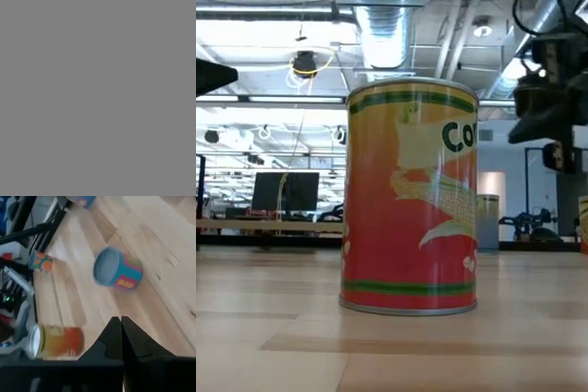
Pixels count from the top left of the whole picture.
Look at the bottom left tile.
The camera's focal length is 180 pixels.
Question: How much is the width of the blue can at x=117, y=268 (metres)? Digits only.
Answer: 0.055

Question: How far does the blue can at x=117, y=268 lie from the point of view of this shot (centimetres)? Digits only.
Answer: 26.8

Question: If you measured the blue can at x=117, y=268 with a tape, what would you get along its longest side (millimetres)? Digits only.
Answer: 82

